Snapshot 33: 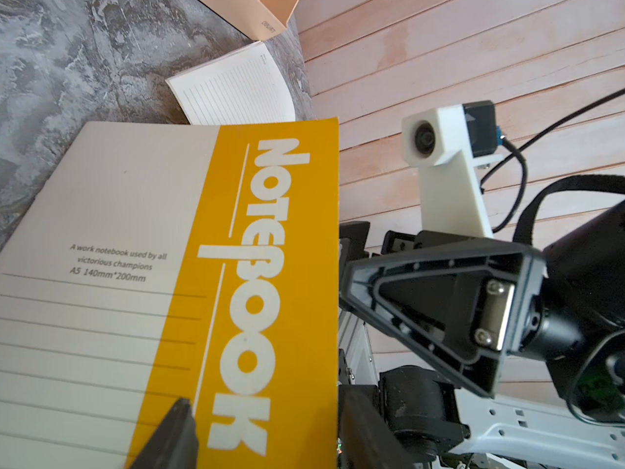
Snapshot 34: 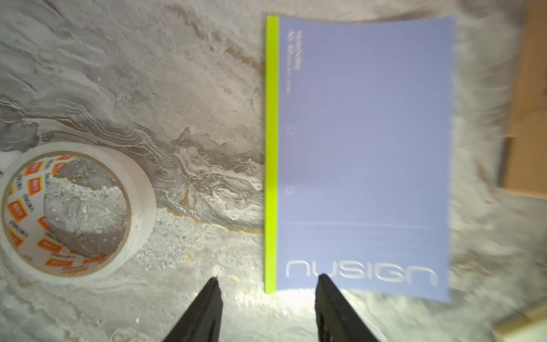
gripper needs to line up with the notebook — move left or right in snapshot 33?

left

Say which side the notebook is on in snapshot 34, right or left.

right

